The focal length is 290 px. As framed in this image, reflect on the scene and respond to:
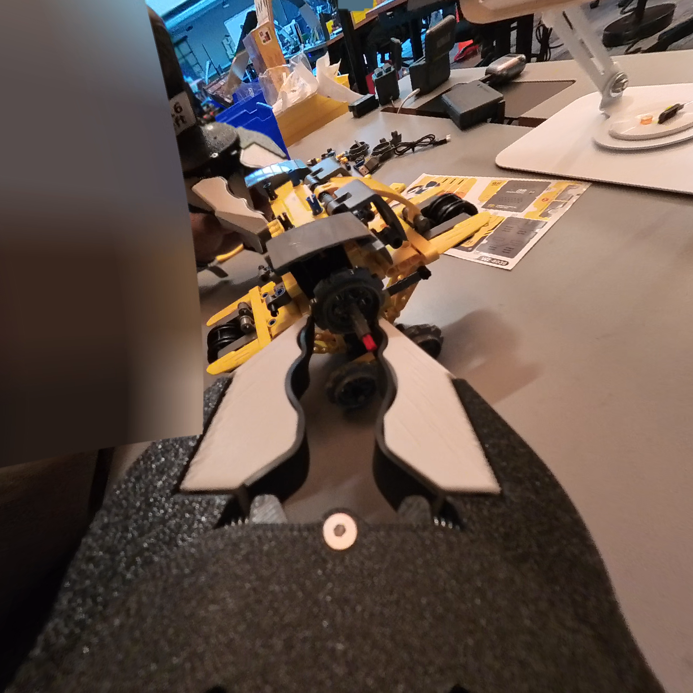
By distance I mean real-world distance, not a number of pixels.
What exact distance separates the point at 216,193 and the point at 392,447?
0.259 m

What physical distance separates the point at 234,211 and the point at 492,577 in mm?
263

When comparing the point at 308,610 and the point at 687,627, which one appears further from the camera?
the point at 687,627

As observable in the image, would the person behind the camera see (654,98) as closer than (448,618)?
No

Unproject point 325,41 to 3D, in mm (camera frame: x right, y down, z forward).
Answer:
(-242, -3547, 3384)

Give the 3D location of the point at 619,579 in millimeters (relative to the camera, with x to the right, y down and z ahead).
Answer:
(109, 93, 116)

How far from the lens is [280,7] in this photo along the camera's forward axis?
387.3 centimetres

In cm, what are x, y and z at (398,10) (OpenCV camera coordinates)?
(40.3, -261.3, 226.2)

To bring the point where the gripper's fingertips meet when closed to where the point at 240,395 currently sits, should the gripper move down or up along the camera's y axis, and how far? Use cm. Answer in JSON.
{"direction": "down", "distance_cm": 2.9}

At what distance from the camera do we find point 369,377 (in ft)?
0.584

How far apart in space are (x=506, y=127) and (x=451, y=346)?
1.189 ft

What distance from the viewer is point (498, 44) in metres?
1.967

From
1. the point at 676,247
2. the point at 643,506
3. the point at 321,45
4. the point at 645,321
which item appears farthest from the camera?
the point at 321,45

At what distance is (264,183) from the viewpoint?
0.193m

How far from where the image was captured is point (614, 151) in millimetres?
271

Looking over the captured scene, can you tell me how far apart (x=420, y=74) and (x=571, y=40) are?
41.2 centimetres

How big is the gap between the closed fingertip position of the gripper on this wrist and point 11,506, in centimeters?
27.5

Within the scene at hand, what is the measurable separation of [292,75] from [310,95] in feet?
0.199

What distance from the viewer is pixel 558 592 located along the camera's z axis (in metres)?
0.048

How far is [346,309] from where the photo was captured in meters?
0.129

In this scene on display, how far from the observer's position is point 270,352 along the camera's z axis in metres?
0.106

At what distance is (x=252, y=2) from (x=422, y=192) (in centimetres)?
642.2

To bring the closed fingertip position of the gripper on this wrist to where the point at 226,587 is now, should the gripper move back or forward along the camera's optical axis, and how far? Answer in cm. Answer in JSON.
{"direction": "back", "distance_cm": 10.8}

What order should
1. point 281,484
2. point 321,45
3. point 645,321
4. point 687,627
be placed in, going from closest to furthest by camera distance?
point 281,484, point 687,627, point 645,321, point 321,45

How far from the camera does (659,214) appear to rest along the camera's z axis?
8.46 inches

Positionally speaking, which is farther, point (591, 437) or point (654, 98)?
point (654, 98)

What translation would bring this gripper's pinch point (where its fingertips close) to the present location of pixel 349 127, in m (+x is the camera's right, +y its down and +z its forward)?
(0.008, -0.480, 0.504)
